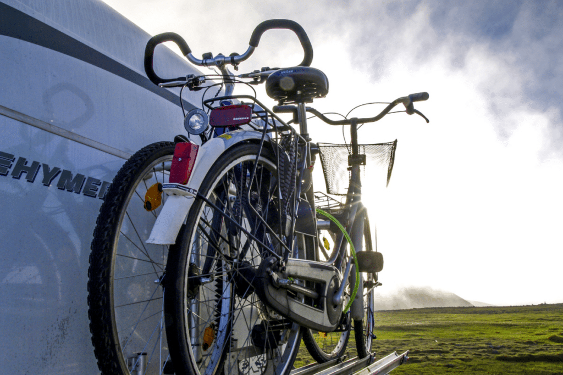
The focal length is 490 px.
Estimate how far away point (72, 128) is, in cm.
124.4
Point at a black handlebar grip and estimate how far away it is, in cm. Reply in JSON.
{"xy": [288, 27], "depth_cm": 140.6}
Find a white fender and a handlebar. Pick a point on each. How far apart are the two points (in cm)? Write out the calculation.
White fender: at (190, 190), depth: about 105.0 cm
Handlebar: at (220, 56), depth: about 142.8 cm
Difference in the image plane: about 39.1 cm
Depth difference = 142.8 - 105.0 = 37.8 cm
Distance = sqrt(difference in the image plane^2 + depth difference^2) = sqrt(39.1^2 + 37.8^2) = 54.4 cm
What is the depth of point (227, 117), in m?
1.20
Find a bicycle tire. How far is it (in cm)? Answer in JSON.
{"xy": [368, 304], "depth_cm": 225.1}
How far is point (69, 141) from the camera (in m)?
1.23
